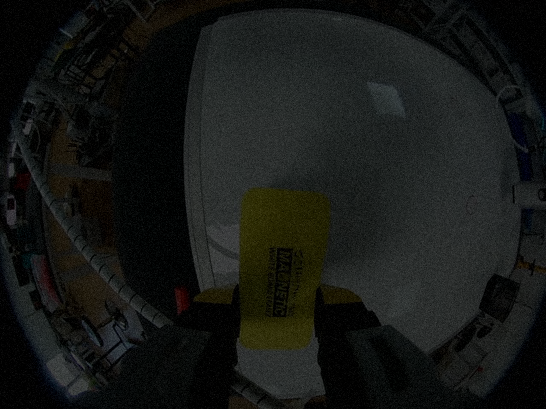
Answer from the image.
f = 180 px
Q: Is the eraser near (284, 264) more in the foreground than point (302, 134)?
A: yes
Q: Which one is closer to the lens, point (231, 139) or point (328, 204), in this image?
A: point (328, 204)
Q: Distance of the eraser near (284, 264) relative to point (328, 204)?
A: approx. 3.8 cm
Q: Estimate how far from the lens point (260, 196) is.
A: approx. 8.7 cm
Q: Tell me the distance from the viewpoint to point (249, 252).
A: approx. 8.7 cm
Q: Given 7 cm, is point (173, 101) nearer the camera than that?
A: no
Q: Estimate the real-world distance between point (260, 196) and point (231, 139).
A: approx. 8.8 cm
